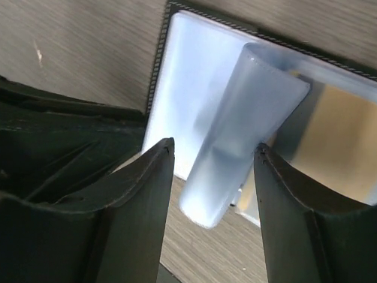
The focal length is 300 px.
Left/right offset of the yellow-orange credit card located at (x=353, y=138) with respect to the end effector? right by 0.063 meters
